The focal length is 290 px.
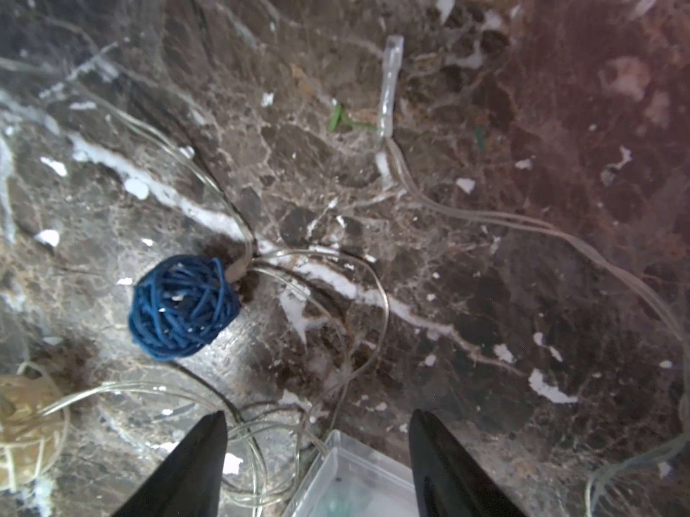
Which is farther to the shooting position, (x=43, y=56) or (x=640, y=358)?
(x=640, y=358)

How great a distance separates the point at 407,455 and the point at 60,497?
139 mm

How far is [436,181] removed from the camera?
0.103 meters

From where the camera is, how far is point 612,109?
107 millimetres

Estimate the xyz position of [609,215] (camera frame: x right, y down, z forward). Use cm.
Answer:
(9.0, -1.4, 11.1)

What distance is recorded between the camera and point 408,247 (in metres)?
0.105

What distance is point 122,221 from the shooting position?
9.2cm

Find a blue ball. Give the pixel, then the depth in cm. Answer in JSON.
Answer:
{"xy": [181, 306], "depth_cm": 7.6}

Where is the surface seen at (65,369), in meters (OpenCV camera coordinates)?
(-0.104, 0.038, 0.095)

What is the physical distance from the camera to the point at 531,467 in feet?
0.395

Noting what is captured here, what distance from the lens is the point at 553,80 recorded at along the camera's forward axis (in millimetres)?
103

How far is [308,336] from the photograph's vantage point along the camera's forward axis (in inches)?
4.10

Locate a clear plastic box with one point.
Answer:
(356, 474)

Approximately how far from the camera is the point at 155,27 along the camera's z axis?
0.087m

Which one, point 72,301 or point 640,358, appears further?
point 640,358

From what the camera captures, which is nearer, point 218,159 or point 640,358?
point 218,159

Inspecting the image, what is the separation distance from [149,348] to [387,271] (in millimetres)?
78

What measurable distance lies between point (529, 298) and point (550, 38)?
80 mm

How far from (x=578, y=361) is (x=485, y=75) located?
101mm
